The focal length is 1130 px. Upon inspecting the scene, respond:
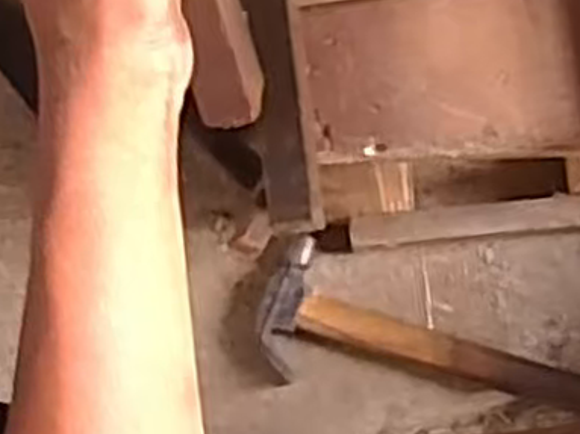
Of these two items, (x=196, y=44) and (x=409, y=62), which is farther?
(x=409, y=62)

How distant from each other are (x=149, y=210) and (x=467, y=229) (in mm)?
372

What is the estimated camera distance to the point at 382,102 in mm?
550

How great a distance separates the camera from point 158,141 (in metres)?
0.383

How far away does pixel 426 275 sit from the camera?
75.0 cm

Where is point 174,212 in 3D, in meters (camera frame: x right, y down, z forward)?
(-0.040, -0.002, 0.395)

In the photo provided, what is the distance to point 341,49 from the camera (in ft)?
1.825

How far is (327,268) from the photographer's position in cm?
76.5

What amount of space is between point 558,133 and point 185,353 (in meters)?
0.238

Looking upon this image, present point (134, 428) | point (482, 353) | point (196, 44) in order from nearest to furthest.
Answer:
point (134, 428)
point (196, 44)
point (482, 353)

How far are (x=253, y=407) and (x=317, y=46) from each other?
286mm

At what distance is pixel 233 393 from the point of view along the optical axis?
0.747 m

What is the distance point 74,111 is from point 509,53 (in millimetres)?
251

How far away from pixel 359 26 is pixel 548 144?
0.109 meters

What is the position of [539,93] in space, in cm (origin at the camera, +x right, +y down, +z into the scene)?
(12.0, -5.9, 53.7)

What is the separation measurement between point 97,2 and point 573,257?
459 mm

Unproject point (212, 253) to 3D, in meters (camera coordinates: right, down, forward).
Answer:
(-0.052, 0.024, 0.758)

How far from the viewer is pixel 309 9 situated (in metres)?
0.559

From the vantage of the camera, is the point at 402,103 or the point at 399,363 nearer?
the point at 402,103

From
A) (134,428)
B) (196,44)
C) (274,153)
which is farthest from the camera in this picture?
(274,153)

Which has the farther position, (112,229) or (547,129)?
(547,129)

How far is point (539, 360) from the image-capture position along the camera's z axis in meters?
0.746

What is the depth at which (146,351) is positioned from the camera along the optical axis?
0.369 m
